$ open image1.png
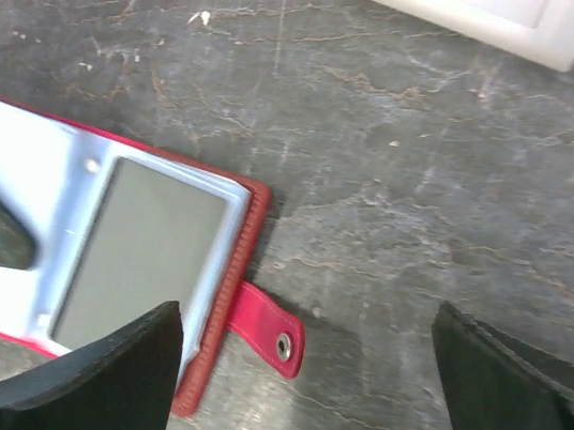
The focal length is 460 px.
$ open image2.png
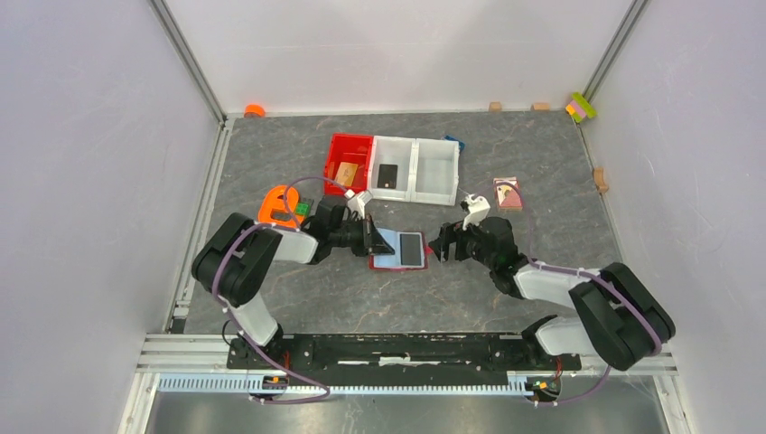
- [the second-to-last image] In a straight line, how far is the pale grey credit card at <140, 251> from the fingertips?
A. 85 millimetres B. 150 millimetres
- A. 85 millimetres
